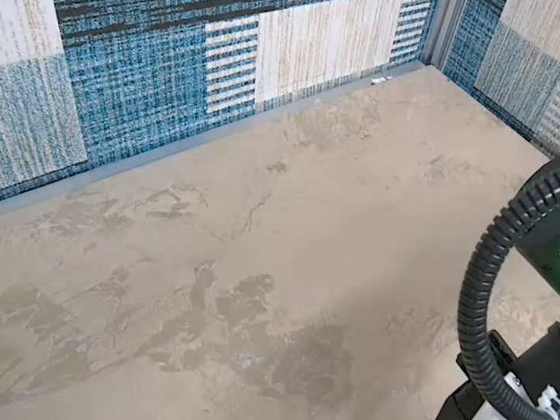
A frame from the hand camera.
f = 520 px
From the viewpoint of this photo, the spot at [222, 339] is 471 millimetres away.
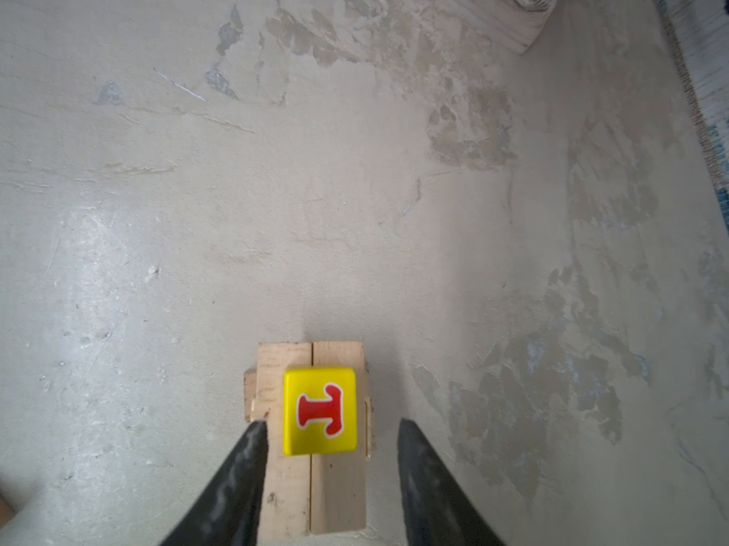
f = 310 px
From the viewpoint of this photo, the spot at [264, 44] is 222 millimetres away.
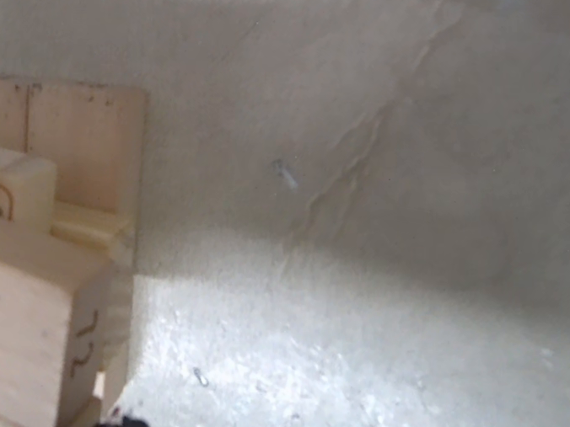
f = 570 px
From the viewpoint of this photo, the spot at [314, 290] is 138 millimetres away.
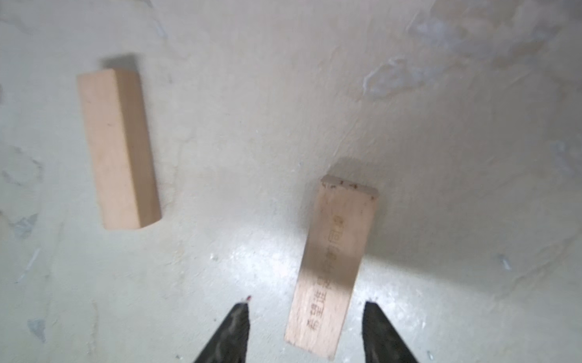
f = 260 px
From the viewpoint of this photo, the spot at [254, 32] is 122 millimetres away.
